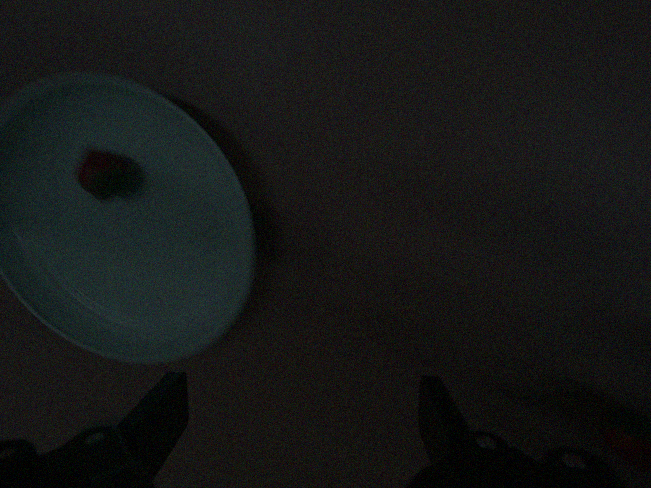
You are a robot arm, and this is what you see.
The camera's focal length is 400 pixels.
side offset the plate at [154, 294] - Left: 5 in
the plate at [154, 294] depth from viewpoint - 12 in
